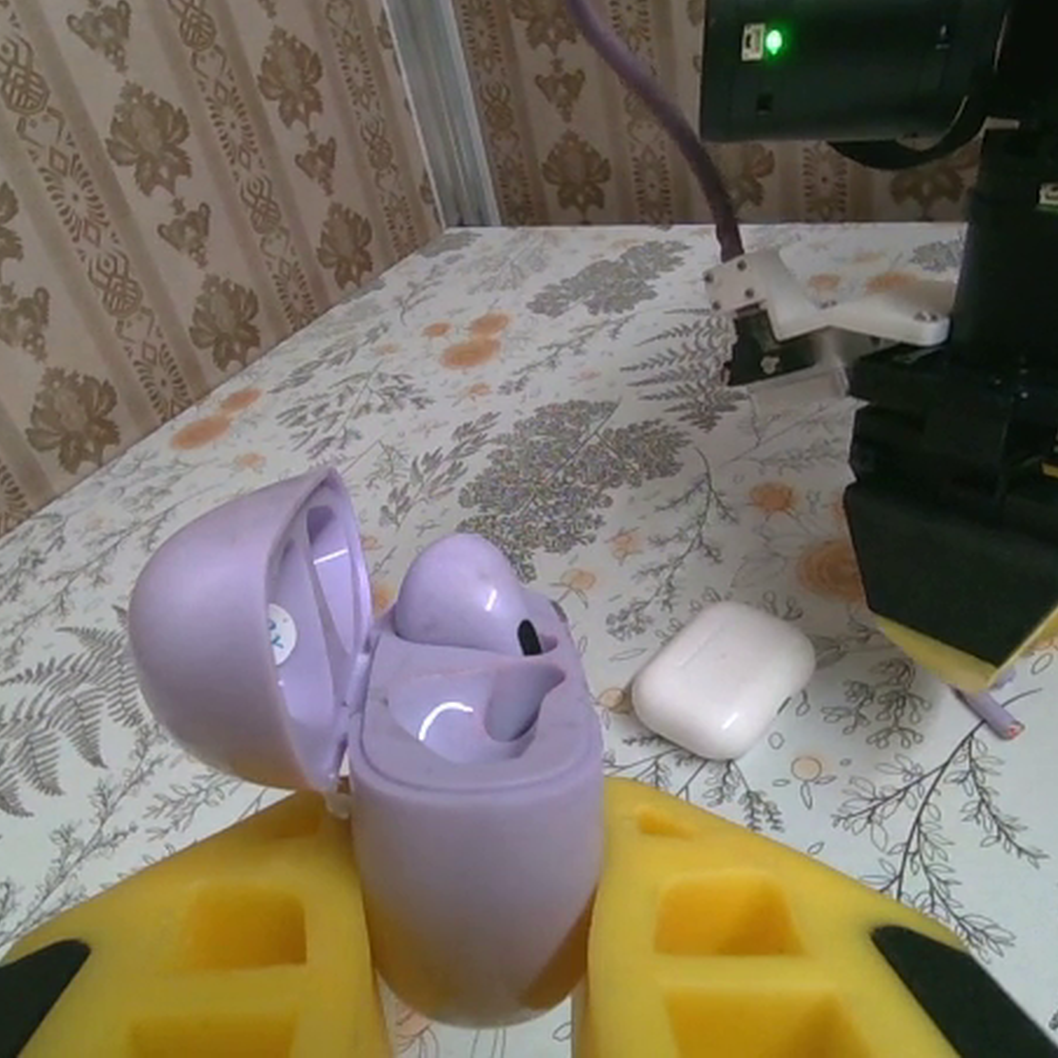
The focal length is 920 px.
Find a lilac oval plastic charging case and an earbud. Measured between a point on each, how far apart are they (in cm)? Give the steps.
Lilac oval plastic charging case: at (466, 740), depth ≈ 7.7 cm
Earbud: at (462, 600), depth ≈ 9.0 cm
Offset across the image ≈ 1.0 cm
Depth offset = 9.0 − 7.7 = 1.3 cm
Total distance = √(offset across the image² + depth offset²) = √(1.0² + 1.3²) = 1.6 cm
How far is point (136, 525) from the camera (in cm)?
51.1
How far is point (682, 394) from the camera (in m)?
0.484
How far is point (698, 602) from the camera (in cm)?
35.3
